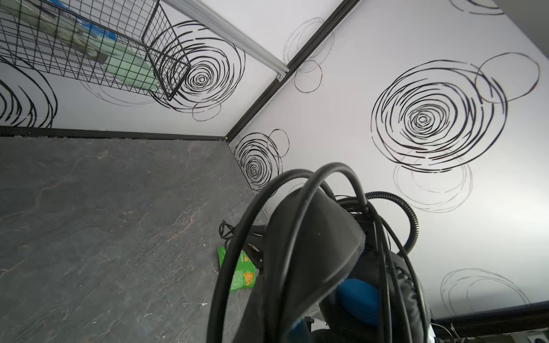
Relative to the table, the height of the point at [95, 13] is 310 millimeters.
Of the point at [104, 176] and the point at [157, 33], the point at [104, 176] is lower.
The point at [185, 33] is 339 millimeters above the table.
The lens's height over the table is 558 millimeters.
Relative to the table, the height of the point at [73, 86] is 111 millimeters.
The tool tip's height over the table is 484 millimeters.
